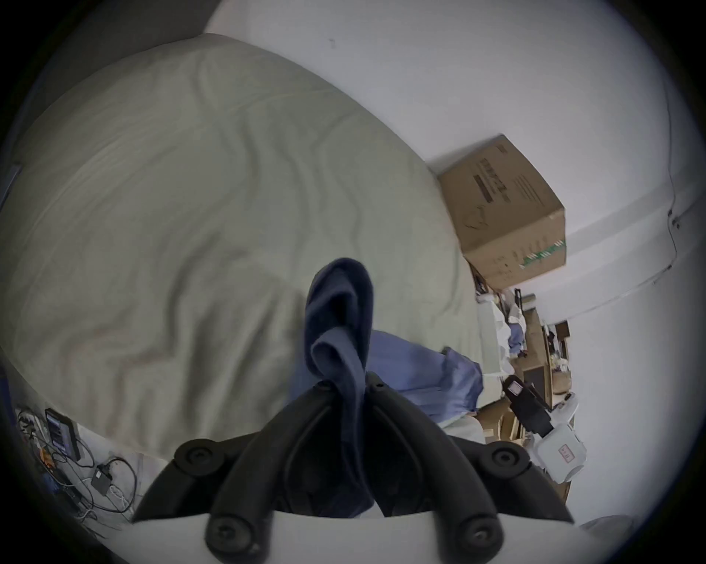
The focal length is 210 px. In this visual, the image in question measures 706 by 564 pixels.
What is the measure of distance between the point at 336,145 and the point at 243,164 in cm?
28.0

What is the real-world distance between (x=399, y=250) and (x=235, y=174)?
1.161 feet

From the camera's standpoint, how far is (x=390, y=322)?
1.166 feet

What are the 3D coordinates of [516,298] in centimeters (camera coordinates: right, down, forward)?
(130.8, 13.1, 134.6)

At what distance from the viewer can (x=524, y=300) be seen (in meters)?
2.191

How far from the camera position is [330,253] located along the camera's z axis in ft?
1.043

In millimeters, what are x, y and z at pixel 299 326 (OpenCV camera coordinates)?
(-64, 53, 244)

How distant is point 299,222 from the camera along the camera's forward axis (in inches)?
11.70

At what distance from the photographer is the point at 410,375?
1.091 ft

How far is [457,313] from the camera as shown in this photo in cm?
56.7

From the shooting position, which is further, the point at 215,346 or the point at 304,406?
the point at 215,346

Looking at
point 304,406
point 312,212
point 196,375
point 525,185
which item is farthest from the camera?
point 525,185

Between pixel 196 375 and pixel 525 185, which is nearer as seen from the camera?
pixel 196 375

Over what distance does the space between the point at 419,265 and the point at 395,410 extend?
461 mm

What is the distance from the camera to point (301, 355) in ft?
0.760

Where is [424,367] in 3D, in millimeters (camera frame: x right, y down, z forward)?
(136, 162, 362)

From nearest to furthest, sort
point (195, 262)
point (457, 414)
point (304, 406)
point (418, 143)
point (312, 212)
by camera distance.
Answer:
point (304, 406)
point (195, 262)
point (312, 212)
point (457, 414)
point (418, 143)

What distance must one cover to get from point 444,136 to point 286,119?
3.050 ft

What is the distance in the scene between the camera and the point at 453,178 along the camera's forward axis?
3.304 feet

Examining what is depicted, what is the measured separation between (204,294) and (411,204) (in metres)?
0.596

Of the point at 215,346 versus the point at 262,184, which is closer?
the point at 215,346

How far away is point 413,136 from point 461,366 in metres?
1.099

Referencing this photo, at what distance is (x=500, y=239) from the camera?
27.91 inches
